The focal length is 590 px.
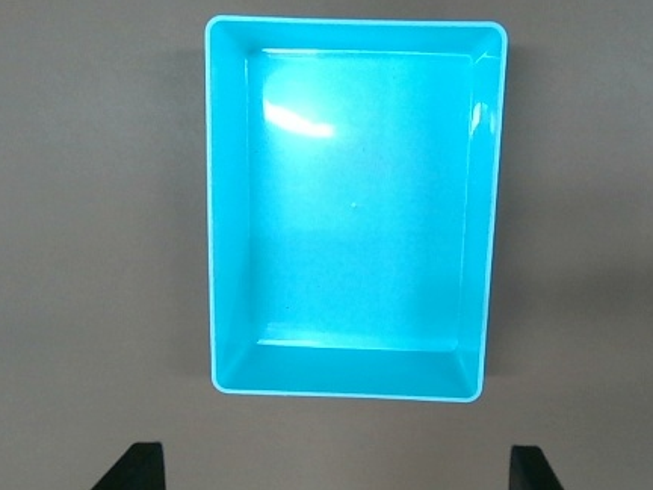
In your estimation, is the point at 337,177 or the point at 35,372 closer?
the point at 337,177

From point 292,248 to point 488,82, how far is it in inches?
9.86

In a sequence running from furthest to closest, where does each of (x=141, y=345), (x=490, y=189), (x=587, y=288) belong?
1. (x=141, y=345)
2. (x=587, y=288)
3. (x=490, y=189)

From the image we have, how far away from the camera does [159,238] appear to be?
61.8cm

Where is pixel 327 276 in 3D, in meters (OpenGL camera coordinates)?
(0.002, -0.032, -0.608)

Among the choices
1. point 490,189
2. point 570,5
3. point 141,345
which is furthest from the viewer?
point 141,345

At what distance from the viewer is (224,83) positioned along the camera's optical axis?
1.692 feet

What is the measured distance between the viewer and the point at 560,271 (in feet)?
1.920

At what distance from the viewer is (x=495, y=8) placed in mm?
548

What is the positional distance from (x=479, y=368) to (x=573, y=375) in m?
0.163

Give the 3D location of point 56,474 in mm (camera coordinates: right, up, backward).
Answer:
(-303, -259, -677)

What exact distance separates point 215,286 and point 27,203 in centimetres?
24.5

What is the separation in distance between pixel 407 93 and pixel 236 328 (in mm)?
284

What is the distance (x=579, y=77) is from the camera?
1.808 ft

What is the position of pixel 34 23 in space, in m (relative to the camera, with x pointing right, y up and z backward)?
(-0.281, 0.214, -0.591)

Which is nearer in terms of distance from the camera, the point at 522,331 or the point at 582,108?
the point at 582,108

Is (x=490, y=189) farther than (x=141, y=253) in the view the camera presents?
No

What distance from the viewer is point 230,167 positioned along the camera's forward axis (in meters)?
0.543

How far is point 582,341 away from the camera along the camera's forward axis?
0.596m

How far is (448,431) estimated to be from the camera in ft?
2.058

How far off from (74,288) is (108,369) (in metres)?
0.095

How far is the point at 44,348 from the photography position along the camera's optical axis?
2.136 feet

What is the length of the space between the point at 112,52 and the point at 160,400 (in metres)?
0.363
